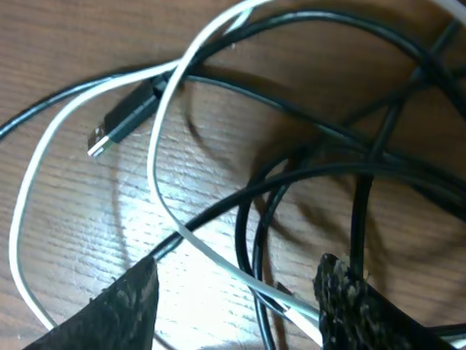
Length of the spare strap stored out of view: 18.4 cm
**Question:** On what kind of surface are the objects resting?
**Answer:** A brown, wood-like surface

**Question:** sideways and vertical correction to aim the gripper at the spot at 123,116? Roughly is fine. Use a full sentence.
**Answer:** Lining the jaws up with the spot at 123,116 requires a translation of 2 in left and 1 in up.

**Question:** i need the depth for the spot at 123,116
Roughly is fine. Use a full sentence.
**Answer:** The spot at 123,116 lies at roughly 5 in from the camera.

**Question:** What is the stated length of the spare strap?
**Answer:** The stated length of the spare strap is 18.4 cm.

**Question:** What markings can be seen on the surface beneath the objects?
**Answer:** Fine, short, streaky grain lines

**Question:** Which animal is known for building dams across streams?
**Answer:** The beaver is known for building dams across streams.

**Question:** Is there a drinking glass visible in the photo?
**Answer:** No, there is no drinking glass visible in the photo.

